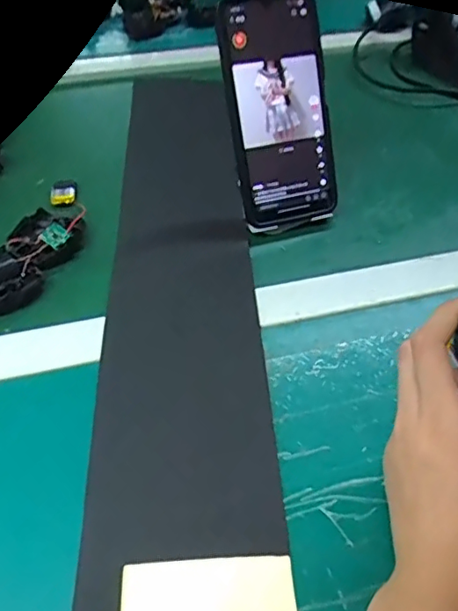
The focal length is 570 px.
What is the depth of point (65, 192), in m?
0.512
